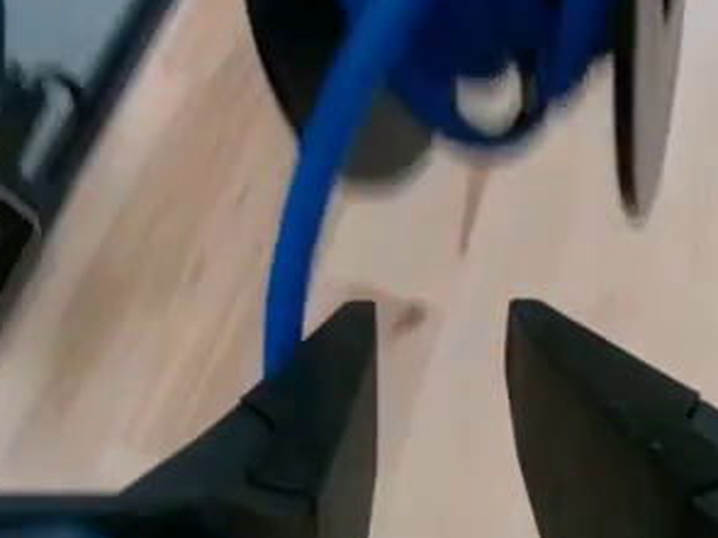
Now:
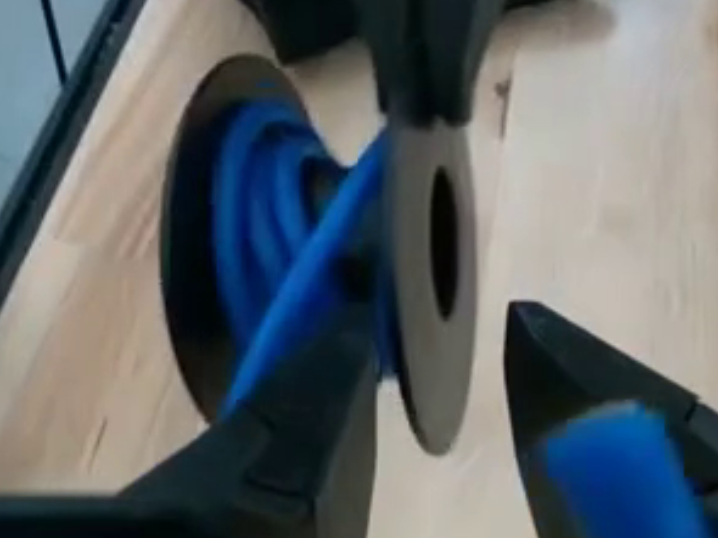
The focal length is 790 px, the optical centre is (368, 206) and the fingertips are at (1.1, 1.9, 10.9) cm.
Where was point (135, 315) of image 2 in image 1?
[243, 147]
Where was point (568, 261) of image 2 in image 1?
out of view
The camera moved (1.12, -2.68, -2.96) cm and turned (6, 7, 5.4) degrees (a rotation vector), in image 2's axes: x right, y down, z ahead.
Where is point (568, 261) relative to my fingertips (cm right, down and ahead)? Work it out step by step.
In image 1: out of view, so can't triangulate
Depth by eye ~ 31.8 cm
Right of the camera = (x - centre x) * depth / focal length = (568 - 368) * 31.8 / 790 = 8.1 cm
Down from the camera = (y - centre y) * depth / focal length = (261 - 206) * 31.8 / 790 = 2.2 cm
From the fingertips = (right, down, depth) - fingertips = (8.1, 2.2, 31.8) - (1.1, 1.9, 10.9) = (7.0, 0.3, 20.9) cm
If I closed now, would that point be between the fingertips? no
